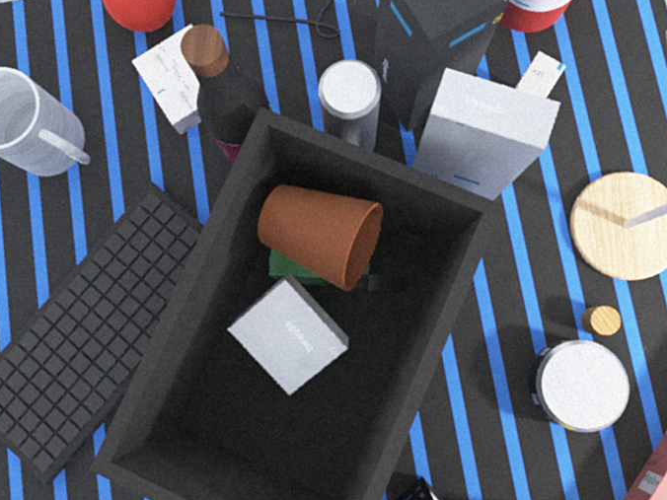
The distance from the camera to the box near (482, 133) comes out to 0.41 meters.
The depth of the can near (350, 103) is 0.47 meters.
The distance between the lens and the spot at (327, 207) is 0.44 meters.
The photo places the spot at (397, 150) at a depth of 0.61 meters.
Between the spot at (185, 157) and the spot at (429, 223), the nearer to the camera turns out to be the spot at (429, 223).
Along the camera's viewing axis, the spot at (21, 109) is 0.61 meters out.
Relative to the camera, the spot at (136, 148) sits at a depth of 0.62 meters.
The spot at (322, 271) is at a depth of 0.45 meters.
